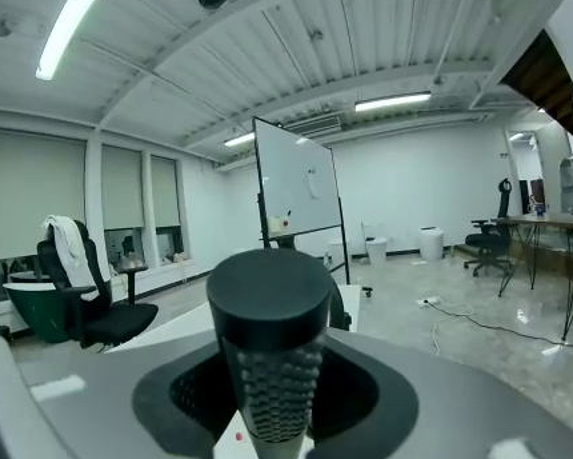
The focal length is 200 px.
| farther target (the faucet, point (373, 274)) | not in frame |
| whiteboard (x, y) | (300, 195) |
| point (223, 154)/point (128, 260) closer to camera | point (128, 260) |
